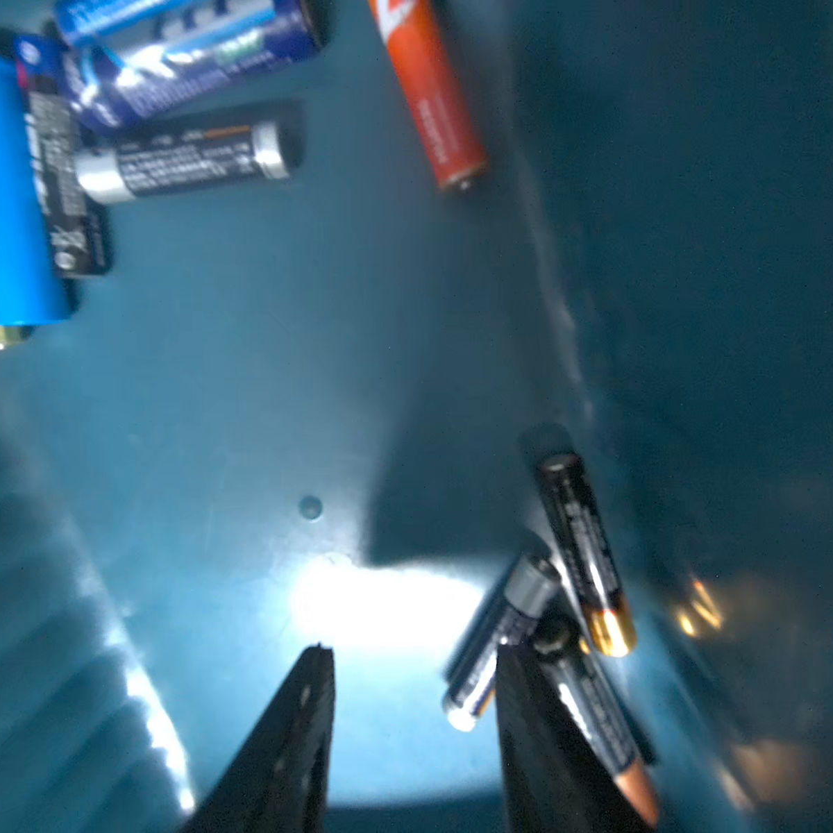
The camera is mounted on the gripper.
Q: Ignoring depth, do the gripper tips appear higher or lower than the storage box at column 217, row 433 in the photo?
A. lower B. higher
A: A
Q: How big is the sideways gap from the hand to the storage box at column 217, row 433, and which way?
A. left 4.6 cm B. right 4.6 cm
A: A
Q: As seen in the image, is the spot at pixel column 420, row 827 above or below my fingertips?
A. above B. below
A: B
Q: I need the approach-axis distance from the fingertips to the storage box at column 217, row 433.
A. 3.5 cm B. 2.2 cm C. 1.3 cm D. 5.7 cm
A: A
